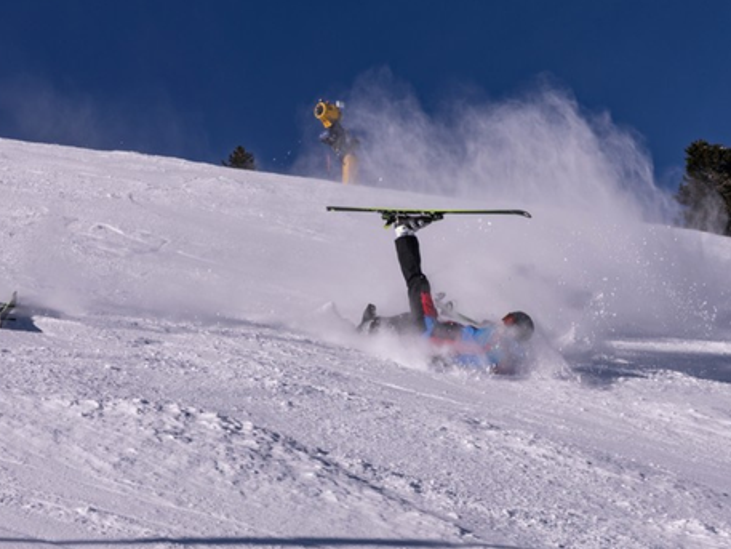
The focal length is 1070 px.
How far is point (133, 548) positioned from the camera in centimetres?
388

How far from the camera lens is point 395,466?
5.54 m

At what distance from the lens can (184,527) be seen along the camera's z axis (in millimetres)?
4184

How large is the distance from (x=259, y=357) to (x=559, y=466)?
3012mm

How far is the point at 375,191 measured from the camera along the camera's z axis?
80.9ft

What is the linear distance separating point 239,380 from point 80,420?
1731mm

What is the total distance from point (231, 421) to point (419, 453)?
1.05 m

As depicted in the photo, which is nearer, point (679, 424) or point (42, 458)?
point (42, 458)

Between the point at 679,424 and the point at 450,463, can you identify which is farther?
the point at 679,424

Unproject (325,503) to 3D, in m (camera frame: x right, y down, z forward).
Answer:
(-0.18, 1.01, 4.72)

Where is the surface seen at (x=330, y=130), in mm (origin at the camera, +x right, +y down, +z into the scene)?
(-927, -3845, 29081)

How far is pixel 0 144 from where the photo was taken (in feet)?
78.6

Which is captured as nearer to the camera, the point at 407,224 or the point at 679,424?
the point at 679,424

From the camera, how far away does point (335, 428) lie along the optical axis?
6210 mm

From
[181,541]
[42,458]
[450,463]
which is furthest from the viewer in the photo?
[450,463]

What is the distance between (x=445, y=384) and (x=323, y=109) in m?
21.8

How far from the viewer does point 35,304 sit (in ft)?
31.2

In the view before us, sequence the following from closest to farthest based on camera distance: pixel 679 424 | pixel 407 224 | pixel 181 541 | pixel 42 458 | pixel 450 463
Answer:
pixel 181 541 → pixel 42 458 → pixel 450 463 → pixel 679 424 → pixel 407 224

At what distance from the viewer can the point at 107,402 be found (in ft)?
19.3

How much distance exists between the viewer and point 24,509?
163 inches

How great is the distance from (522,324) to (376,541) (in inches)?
199

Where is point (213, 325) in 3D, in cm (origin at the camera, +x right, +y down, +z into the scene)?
(-137, 47, 980)

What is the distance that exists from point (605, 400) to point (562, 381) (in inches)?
24.0
